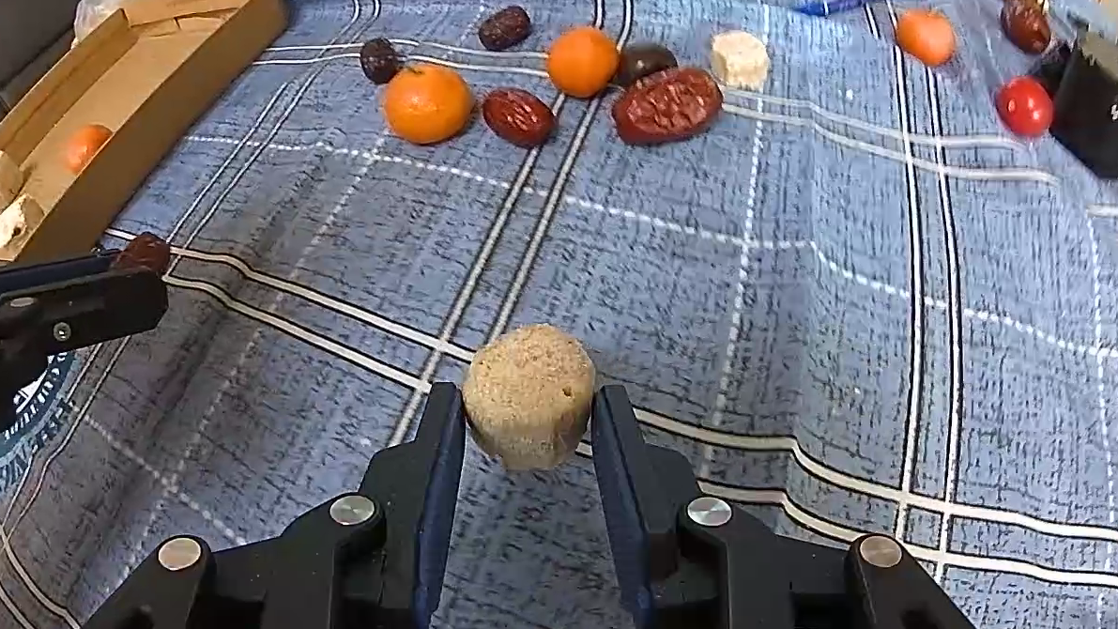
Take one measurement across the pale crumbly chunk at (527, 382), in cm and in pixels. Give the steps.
Actual size ≈ 3.0 cm
Edges: (510, 331), (555, 465)
Size in pixels = √((555 - 510)² + (465 - 331)²) = 141 px
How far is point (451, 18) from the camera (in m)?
0.31
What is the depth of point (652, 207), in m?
0.20
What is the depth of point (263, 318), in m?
0.20
